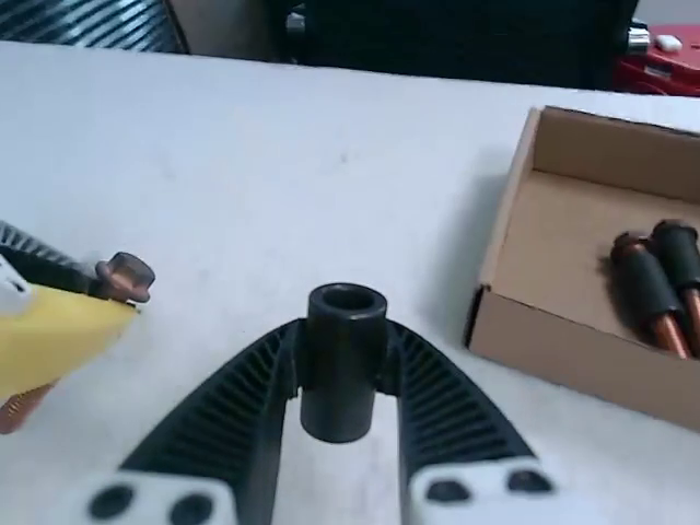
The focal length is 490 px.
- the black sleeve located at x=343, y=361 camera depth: 0.121 m
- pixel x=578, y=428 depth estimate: 0.196 m
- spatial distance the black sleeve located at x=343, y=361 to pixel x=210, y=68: 0.389 m
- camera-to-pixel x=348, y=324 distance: 0.117 m
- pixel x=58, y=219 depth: 0.290 m
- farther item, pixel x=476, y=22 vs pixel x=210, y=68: pixel x=476, y=22
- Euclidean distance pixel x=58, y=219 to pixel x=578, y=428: 0.293 m
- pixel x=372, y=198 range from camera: 0.302 m
